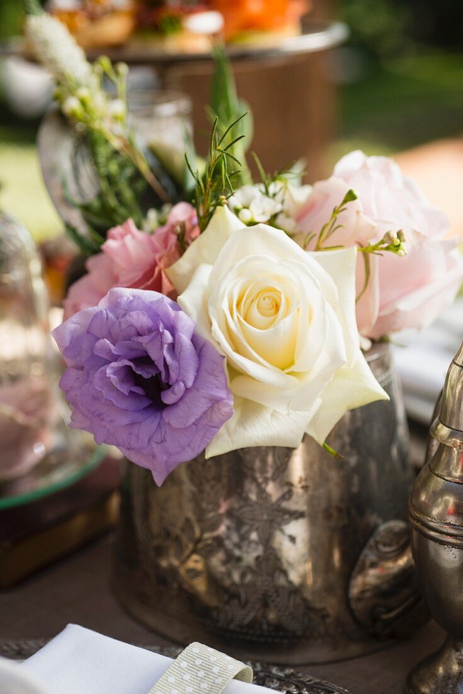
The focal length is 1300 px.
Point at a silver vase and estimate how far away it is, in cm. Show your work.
Location: (280, 541)
Opposite edges: (116, 594), (407, 497)
Size in pixels = √((407 − 116)² + (594 − 497)²) = 307 px
Actual size ≈ 13.1 cm
Depth = focal length × actual size ÷ size in pixels = 1300 × 13.1 ÷ 307 = 55.5 cm
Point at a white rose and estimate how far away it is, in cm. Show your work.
Location: (276, 331)
Opposite edges: (222, 208), (324, 439)
Size in pixels = √((324 − 222)² + (439 − 208)²) = 253 px
Actual size ≈ 9.4 cm
Depth = focal length × actual size ÷ size in pixels = 1300 × 9.4 ÷ 253 = 48.3 cm
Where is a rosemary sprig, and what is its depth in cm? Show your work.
Location: (215, 171)
Opposite edges: (200, 229), (243, 113)
Size in pixels = √((243 − 200)² + (229 − 113)²) = 124 px
Actual size ≈ 5.1 cm
Depth = focal length × actual size ÷ size in pixels = 1300 × 5.1 ÷ 124 = 53.5 cm
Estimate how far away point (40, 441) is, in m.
0.692
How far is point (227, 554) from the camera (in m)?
0.553
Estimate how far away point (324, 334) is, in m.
0.478
